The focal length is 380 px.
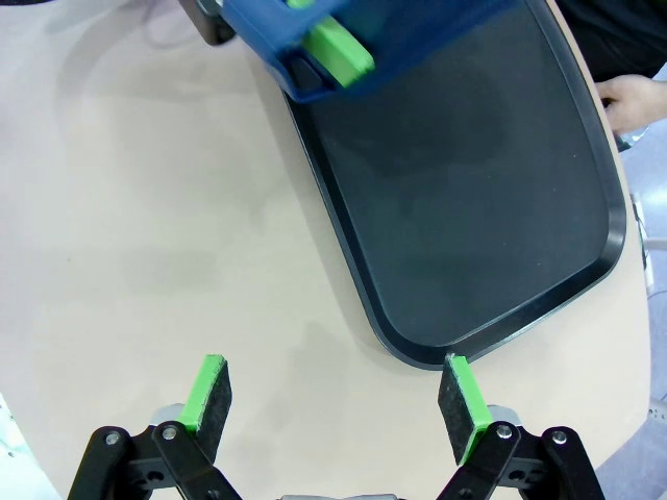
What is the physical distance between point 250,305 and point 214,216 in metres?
0.062

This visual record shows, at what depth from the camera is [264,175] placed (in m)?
0.232

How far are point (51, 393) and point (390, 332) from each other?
256 mm

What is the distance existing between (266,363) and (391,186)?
0.142 metres

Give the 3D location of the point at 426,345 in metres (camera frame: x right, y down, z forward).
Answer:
(0.064, 0.060, 0.251)

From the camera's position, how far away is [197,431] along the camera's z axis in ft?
0.294

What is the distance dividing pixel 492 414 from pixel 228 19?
0.443 ft

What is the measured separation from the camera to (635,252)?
294mm

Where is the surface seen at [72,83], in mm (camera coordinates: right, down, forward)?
(-191, -128, 204)

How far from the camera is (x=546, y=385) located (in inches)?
10.94

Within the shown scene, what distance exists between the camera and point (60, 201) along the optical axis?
208 mm

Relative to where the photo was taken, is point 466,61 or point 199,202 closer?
point 199,202

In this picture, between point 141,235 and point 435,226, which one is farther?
point 435,226

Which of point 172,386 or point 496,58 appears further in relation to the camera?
point 496,58

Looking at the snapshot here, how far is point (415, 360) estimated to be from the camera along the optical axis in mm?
237

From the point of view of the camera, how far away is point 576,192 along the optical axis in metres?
0.271

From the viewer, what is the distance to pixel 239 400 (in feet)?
0.771

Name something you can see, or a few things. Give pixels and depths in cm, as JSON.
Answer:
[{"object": "tray", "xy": [469, 230], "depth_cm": 25.4}]
